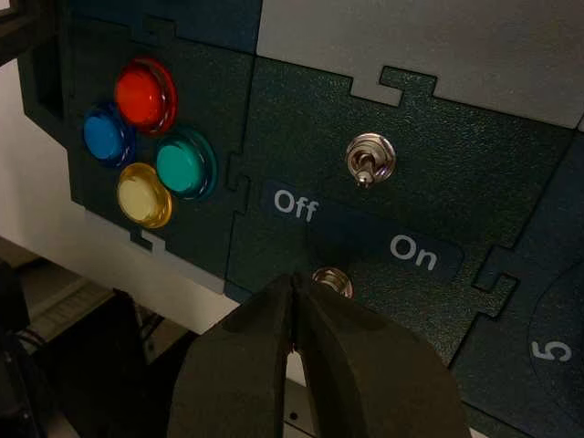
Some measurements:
### What's the camera-distance offset of the spot at pixel (477, 125) beyond the spot at pixel (387, 416)?
The front-to-back separation from the spot at pixel (387, 416) back to the spot at pixel (477, 125) is 5 centimeters.

### Say how far the spot at pixel (539, 236) is from the point at (368, 161).
The actual distance between the spot at pixel (539, 236) and the point at (368, 161) is close to 6 centimeters.

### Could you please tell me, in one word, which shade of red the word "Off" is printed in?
White

### In three-dimensional space, how far apart are the spot at pixel (487, 307) and the spot at pixel (387, 416)?
The actual distance between the spot at pixel (487, 307) and the spot at pixel (387, 416) is close to 8 centimeters.

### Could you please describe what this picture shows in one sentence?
A dark gripper reaches over a panel of interlocking dark and light pieces, with four colourful push buttons, a metal toggle switch and a label reading Off and On.

### which one closer to camera, the spot at pixel (426, 408) or the point at (368, 161)?
Checking the spot at pixel (426, 408) against the point at (368, 161), the one with less depth is the spot at pixel (426, 408).

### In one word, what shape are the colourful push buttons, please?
Round

